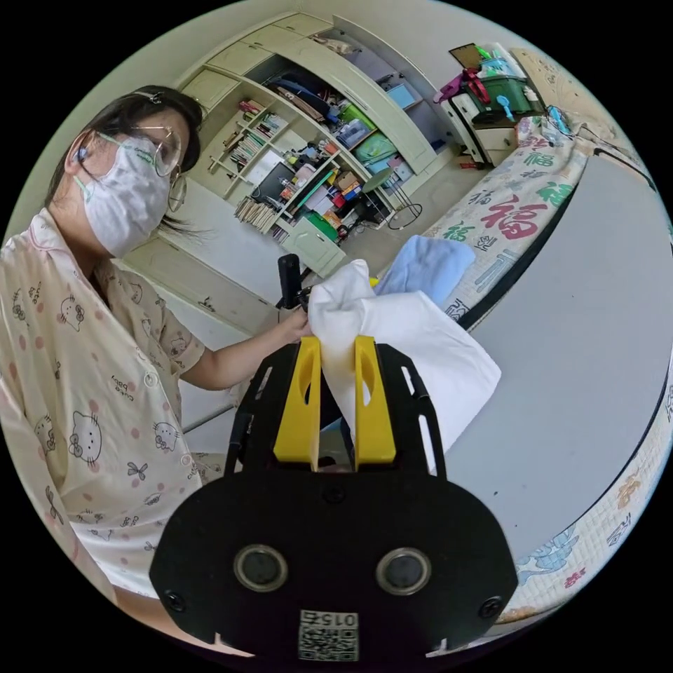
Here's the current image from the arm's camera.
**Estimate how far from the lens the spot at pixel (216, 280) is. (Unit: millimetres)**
2111 millimetres

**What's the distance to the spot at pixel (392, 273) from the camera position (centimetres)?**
54.9 centimetres

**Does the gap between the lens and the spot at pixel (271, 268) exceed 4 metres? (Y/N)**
N

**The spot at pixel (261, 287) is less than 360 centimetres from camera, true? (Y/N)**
Y

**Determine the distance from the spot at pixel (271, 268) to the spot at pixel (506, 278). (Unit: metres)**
2.634 metres

